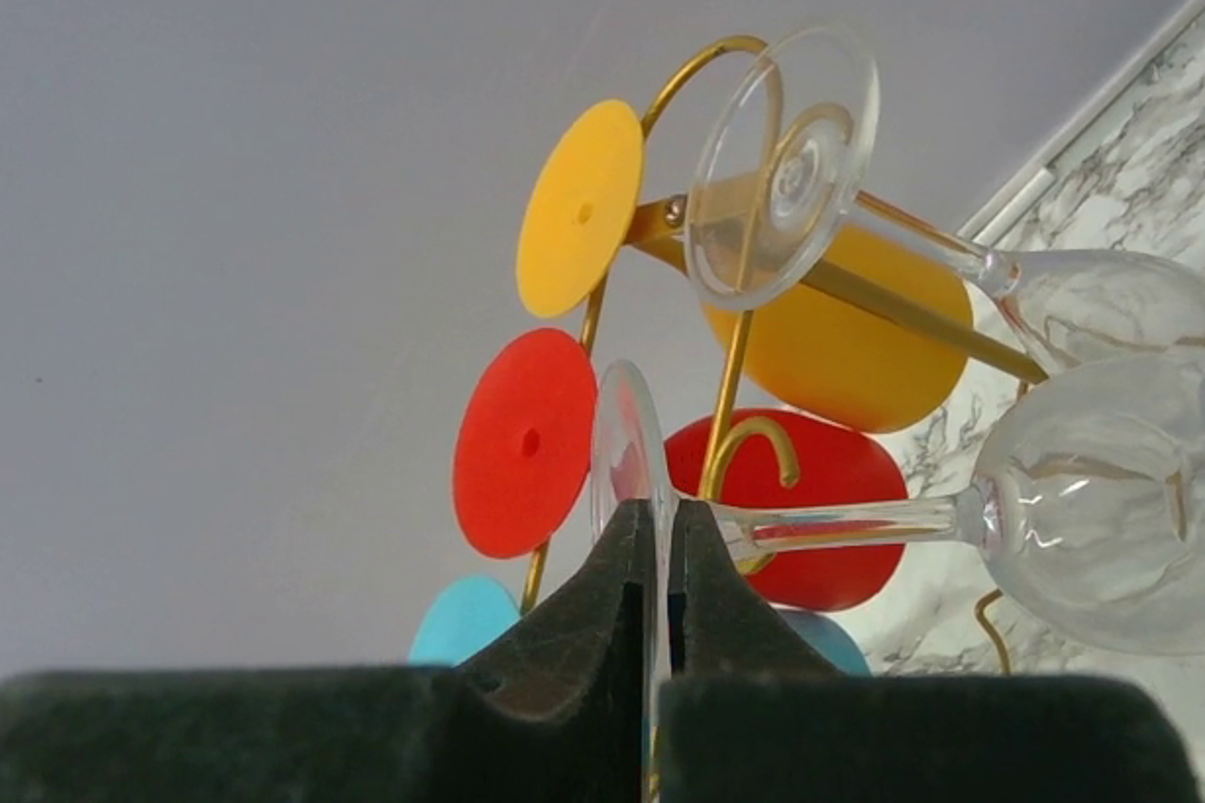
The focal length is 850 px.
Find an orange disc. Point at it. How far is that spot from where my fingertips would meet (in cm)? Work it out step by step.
Where the fingertips would meet: at (673, 518), depth ~ 14.9 cm
Orange disc: at (579, 209), depth ~ 28.5 cm
Forward = object depth - fingertip depth = 28.5 - 14.9 = 13.6 cm
Right of the fingertips ~ -3.6 cm
Down from the fingertips ~ -8.6 cm
Straight-line distance = sqrt(forward**2 + right**2 + down**2) = sqrt(13.6**2 + (-3.6)**2 + (-8.6)**2) = 16.5 cm
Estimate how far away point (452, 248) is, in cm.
52.4
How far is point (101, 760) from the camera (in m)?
0.032
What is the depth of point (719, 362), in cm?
66.5
